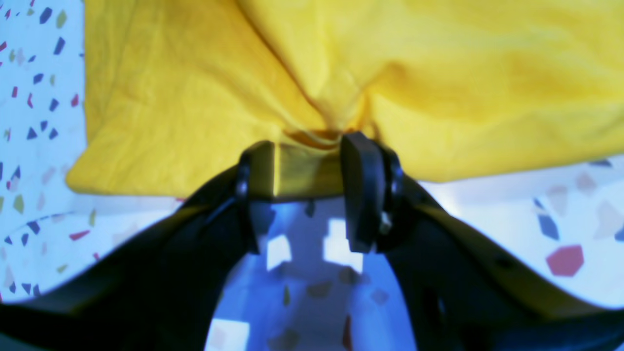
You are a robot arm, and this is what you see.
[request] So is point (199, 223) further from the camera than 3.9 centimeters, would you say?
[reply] yes
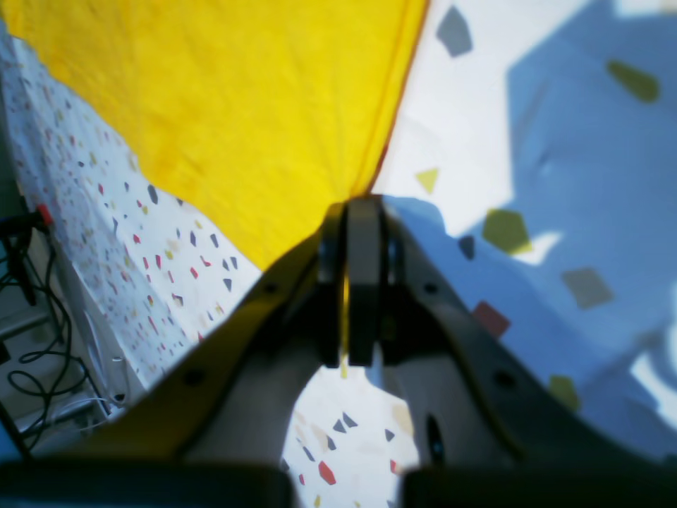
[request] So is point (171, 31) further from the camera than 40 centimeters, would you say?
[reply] no
